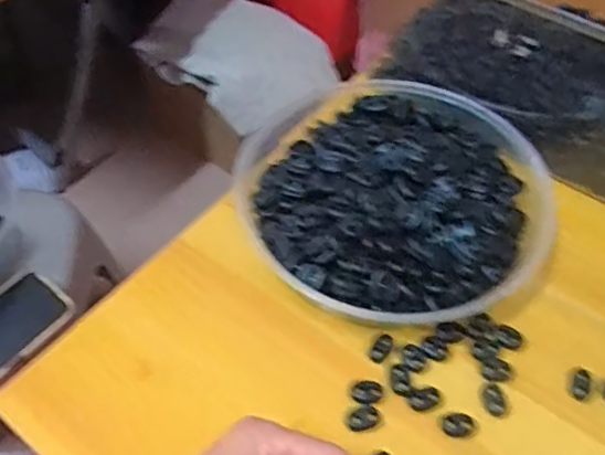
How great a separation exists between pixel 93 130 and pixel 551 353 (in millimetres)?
1016

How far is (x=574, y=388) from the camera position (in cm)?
41.3

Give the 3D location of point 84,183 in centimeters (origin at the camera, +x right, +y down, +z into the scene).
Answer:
(-43.0, -8.6, 125.7)

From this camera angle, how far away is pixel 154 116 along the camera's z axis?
1245 millimetres

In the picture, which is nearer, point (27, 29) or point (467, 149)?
point (467, 149)

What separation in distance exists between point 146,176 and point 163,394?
924mm

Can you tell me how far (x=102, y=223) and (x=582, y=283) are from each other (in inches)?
40.17

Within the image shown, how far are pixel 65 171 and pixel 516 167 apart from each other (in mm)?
978

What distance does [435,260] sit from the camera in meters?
0.431

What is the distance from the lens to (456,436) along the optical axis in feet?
1.291

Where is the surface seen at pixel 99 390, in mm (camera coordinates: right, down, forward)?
(-133, 107, 420)

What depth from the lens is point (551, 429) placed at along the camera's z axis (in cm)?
39.7

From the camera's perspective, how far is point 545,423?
39.9cm

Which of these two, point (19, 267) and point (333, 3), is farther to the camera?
point (333, 3)

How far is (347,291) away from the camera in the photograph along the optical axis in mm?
432

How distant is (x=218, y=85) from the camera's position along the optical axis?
101.7 centimetres

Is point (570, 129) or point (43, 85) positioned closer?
point (570, 129)

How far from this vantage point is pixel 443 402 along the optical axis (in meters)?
0.406

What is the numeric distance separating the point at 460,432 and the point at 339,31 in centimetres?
86.3

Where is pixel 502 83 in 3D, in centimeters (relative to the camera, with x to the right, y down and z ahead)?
(17.0, -12.2, 54.0)

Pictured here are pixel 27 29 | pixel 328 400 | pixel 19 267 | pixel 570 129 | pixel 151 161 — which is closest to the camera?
pixel 328 400

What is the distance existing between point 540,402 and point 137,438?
25.8 centimetres

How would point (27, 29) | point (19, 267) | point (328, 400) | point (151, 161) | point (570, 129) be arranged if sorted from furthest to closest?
point (151, 161) > point (27, 29) > point (19, 267) > point (570, 129) > point (328, 400)
